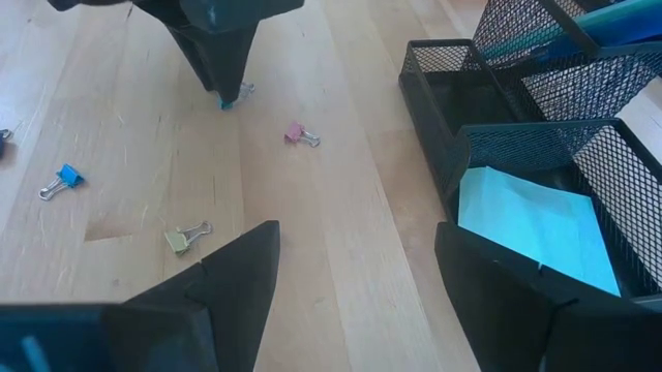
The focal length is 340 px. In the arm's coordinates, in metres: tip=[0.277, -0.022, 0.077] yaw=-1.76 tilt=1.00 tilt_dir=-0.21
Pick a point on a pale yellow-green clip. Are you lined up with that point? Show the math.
Pale yellow-green clip: at (178, 238)
Where the gripper would land, going straight down: (347, 320)
Offset right in the picture ≈ -0.099 m
Offset up in the picture ≈ 0.044 m
Picture right, in the arm's axes = (cos(yaw), sin(yaw)) = (cos(-1.76), sin(-1.76)) = (-0.188, -0.982)
Picture up, in the arm's axes = (-sin(yaw), cos(yaw)) = (0.982, -0.188)
Move = offset right × picture right + offset up × picture up = -0.099 × (-0.188, -0.982) + 0.044 × (0.982, -0.188) = (0.062, 0.089) m
New position = tip + move = (0.277, -0.022) + (0.062, 0.089) = (0.339, 0.067) m
Length of the move = √(0.062² + 0.089²) = 0.108 m
Lined up (within 0.02 m)? 0.108 ≥ 0.02, so no
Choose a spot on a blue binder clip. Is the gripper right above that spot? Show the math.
Blue binder clip: at (67, 180)
Where the gripper would land, going straight down: (347, 320)
Offset right in the picture ≈ -0.179 m
Offset up in the picture ≈ 0.081 m
Picture right, in the arm's axes = (cos(yaw), sin(yaw)) = (cos(-1.76), sin(-1.76)) = (-0.188, -0.982)
Picture up, in the arm's axes = (-sin(yaw), cos(yaw)) = (0.982, -0.188)
Move = offset right × picture right + offset up × picture up = -0.179 × (-0.188, -0.982) + 0.081 × (0.982, -0.188) = (0.113, 0.161) m
New position = tip + move = (0.277, -0.022) + (0.113, 0.161) = (0.390, 0.139) m
Length of the move = √(0.113² + 0.161²) = 0.197 m
Lined up (within 0.02 m)? 0.197 ≥ 0.02, so no
